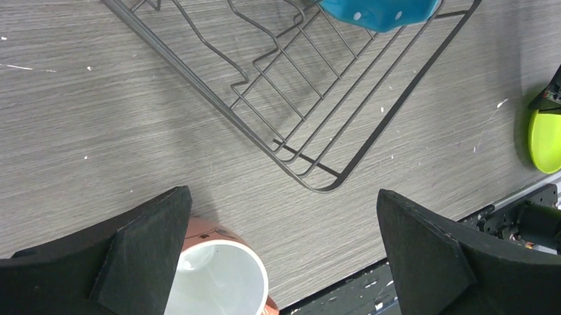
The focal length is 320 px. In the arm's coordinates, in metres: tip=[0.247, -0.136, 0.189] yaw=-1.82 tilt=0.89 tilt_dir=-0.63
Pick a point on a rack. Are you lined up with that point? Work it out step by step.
Rack: at (296, 76)
Where the gripper would land, going straight down: (207, 161)
Error right in the image ≈ 0.092 m
Error up in the image ≈ 0.086 m
Image right, in the arm's axes = (cos(yaw), sin(yaw)) = (cos(-1.82), sin(-1.82)) = (-0.247, -0.969)
Image up, in the arm's axes = (-sin(yaw), cos(yaw)) = (0.969, -0.247)
Move = error right × image right + error up × image up = 0.092 × (-0.247, -0.969) + 0.086 × (0.969, -0.247) = (0.061, -0.110) m
Target = tip + move = (0.247, -0.136) + (0.061, -0.110) = (0.308, -0.246) m
Length of the move = √(0.061² + (-0.110)²) = 0.126 m
Lined up (within 0.02 m)? 0.126 ≥ 0.02, so no
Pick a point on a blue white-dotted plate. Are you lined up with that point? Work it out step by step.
Blue white-dotted plate: at (381, 2)
Where the gripper would land, going straight down: (207, 161)
Error right in the image ≈ 0.125 m
Error up in the image ≈ 0.137 m
Image right, in the arm's axes = (cos(yaw), sin(yaw)) = (cos(-1.82), sin(-1.82)) = (-0.247, -0.969)
Image up, in the arm's axes = (-sin(yaw), cos(yaw)) = (0.969, -0.247)
Move = error right × image right + error up × image up = 0.125 × (-0.247, -0.969) + 0.137 × (0.969, -0.247) = (0.102, -0.155) m
Target = tip + move = (0.247, -0.136) + (0.102, -0.155) = (0.349, -0.291) m
Length of the move = √(0.102² + (-0.155)²) = 0.186 m
Lined up (within 0.02 m)? 0.186 ≥ 0.02, so no
